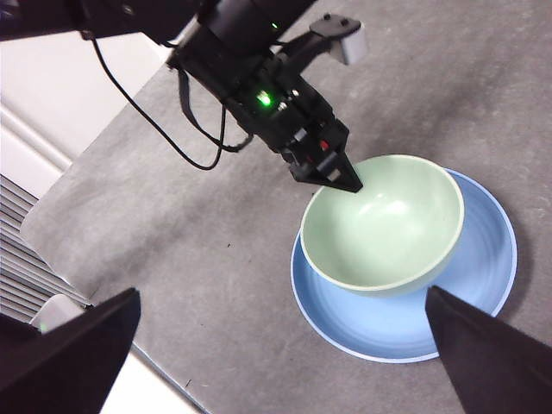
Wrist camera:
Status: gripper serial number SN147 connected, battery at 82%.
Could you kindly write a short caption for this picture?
A black robot arm reaches a pale green bowl resting on a blue plate.
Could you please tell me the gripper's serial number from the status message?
SN147
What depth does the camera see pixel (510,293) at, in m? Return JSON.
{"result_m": 0.32}
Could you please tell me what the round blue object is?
It is a blue plate.
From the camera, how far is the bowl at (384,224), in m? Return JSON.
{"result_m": 0.37}
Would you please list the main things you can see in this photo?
I can see a pale green bowl, a blue plate, a black robot arm with a small green light, a grey surface and dark gripper fingers at the edge.
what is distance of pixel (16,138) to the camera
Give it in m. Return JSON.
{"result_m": 1.21}
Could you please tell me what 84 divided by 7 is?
84 divided by 7 is 12.
